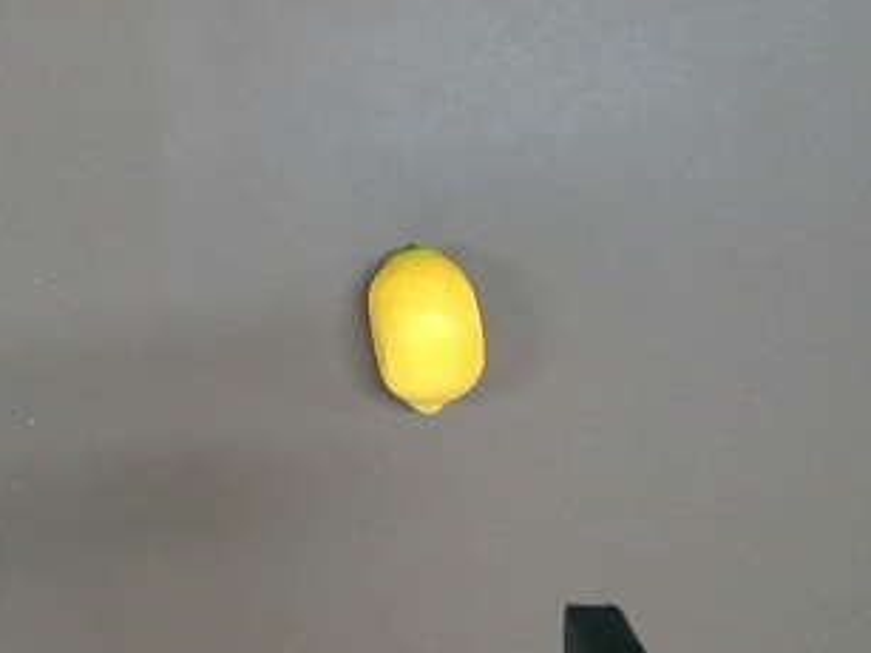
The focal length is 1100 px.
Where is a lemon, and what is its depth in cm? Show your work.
Pixel: (424, 296)
Edges: (414, 249), (440, 406)
Size in pixels = sqrt((440 - 414)^2 + (406 - 249)^2) = 159 px
True size ≈ 8.6 cm
Depth = focal length * true size / size in pixels = 1100 * 8.6 / 159 = 59.5 cm
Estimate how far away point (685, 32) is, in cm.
62.9
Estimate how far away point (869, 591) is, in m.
0.644
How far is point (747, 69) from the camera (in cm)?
62.9
